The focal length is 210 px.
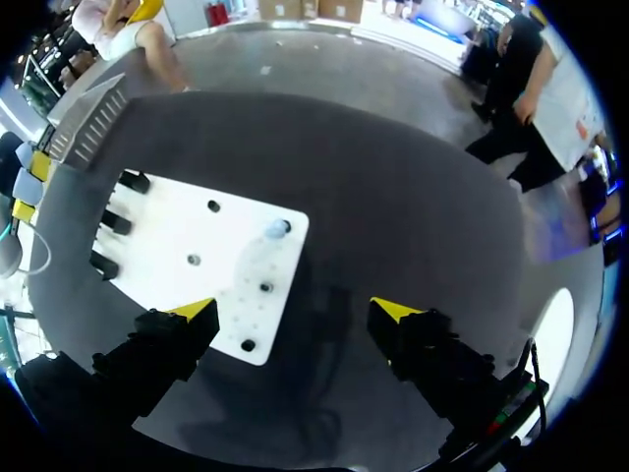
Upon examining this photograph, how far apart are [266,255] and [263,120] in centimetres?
18.0

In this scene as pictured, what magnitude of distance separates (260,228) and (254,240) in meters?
0.014

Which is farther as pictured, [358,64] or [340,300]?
[358,64]

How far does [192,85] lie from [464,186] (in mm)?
2028

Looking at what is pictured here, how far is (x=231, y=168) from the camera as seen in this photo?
22.8 centimetres

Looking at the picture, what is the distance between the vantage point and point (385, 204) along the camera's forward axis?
0.215m

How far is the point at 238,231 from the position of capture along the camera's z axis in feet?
0.663

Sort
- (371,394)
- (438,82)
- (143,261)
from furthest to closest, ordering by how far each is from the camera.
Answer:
(438,82) → (143,261) → (371,394)

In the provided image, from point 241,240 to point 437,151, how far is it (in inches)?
11.09

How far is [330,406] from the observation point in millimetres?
158

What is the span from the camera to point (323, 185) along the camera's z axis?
221 mm

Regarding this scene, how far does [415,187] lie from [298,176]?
0.140 metres

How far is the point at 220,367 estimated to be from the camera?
0.170 metres

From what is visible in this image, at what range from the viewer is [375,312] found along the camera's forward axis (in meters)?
0.104

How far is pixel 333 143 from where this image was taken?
23.7 cm

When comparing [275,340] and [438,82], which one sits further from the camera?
[438,82]

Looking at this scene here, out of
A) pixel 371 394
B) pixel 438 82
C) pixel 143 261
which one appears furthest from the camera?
pixel 438 82

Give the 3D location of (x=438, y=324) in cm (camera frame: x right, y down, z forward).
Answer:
(5.6, 3.9, 6.6)

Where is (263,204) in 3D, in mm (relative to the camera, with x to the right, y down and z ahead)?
(-39, -26, 210)

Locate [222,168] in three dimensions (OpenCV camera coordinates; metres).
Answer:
(-0.095, -0.073, 0.229)

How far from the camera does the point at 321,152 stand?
0.233 m

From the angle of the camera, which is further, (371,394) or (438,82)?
(438,82)

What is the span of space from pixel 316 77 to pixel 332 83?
139 mm
